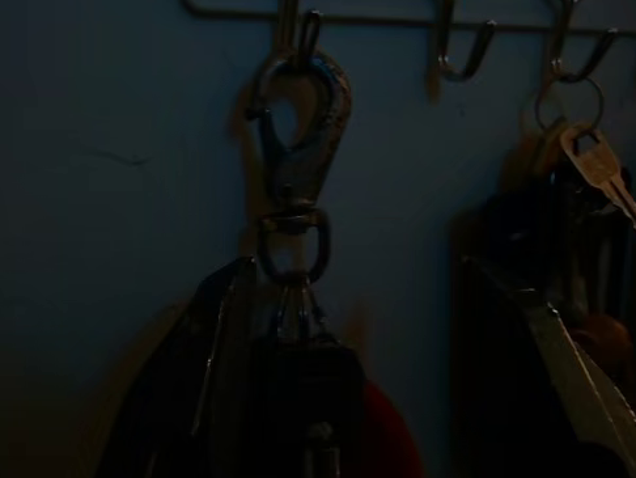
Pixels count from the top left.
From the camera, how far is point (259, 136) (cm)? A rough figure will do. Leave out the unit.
12
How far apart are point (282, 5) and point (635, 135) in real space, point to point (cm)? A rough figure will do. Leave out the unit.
14
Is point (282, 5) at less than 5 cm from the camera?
no
